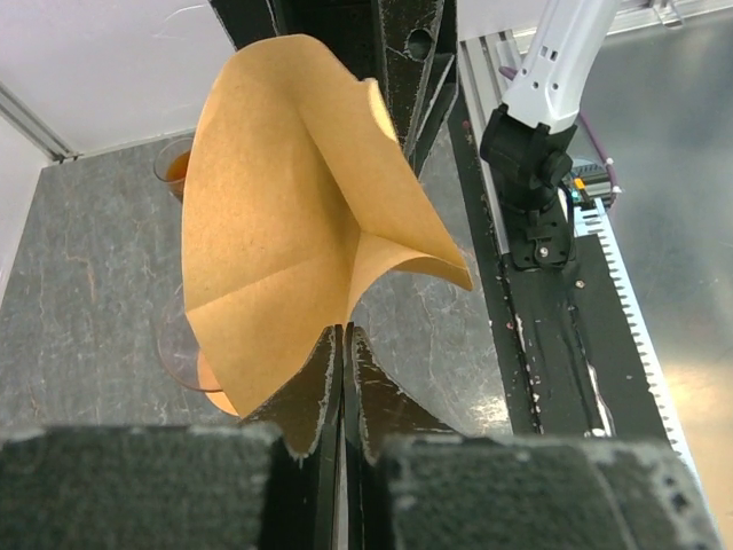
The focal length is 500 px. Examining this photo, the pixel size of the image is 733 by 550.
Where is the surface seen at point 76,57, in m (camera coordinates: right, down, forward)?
(-0.446, -0.333, 0.739)

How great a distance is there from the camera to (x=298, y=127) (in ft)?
0.489

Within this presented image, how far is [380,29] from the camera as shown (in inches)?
6.01

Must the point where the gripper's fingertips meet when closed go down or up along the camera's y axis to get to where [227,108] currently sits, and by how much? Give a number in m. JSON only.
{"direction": "up", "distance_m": 0.067}

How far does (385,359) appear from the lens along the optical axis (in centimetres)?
57.3

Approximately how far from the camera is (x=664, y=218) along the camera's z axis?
58.0 centimetres

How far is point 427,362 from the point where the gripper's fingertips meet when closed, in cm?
42.7

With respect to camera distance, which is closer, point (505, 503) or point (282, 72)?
point (505, 503)

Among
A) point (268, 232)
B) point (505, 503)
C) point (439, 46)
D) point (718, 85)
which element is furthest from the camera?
point (718, 85)

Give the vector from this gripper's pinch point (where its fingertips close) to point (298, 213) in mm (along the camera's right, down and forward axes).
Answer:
(-15, -39, 8)

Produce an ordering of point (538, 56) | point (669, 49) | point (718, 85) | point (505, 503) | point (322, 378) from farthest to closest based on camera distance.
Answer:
point (669, 49)
point (718, 85)
point (538, 56)
point (322, 378)
point (505, 503)

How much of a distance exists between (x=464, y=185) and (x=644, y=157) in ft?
0.723

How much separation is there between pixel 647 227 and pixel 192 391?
1.885 ft

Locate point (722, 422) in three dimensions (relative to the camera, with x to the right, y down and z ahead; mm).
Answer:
(337, 140, 476)

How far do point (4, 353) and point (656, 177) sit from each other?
0.905 metres

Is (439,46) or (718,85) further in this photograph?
(718,85)

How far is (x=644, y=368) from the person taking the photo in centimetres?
50.9

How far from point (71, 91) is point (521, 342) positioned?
792 millimetres

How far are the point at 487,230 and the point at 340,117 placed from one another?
0.516 metres

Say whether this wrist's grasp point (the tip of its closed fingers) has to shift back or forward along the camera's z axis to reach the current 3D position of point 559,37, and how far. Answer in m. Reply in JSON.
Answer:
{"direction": "forward", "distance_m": 0.287}

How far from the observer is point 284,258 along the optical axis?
0.159 meters

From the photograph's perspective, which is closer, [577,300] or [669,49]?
[577,300]

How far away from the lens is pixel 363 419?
80 millimetres

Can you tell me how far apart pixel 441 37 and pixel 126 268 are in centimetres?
65.7

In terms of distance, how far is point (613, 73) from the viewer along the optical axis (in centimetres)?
69.0

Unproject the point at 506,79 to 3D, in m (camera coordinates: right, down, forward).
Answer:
(0.204, -0.285, 0.726)

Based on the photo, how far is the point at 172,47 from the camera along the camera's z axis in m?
0.739
